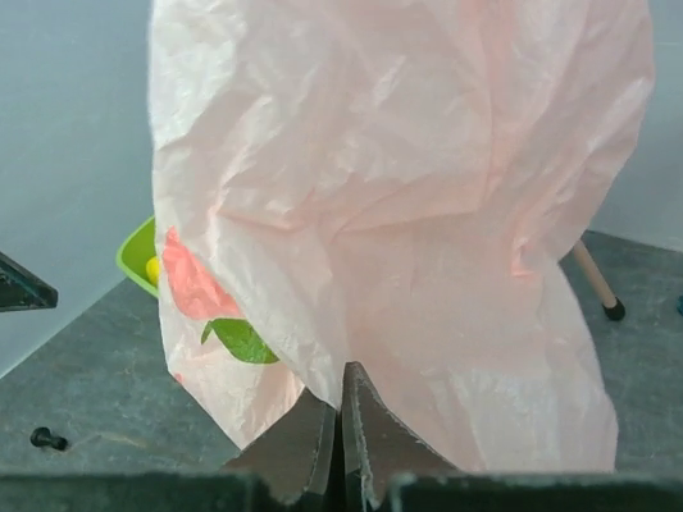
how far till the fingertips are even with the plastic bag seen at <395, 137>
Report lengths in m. 0.050m
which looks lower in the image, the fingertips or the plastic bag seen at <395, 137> the fingertips
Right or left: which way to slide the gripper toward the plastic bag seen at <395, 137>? right
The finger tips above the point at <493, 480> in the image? yes
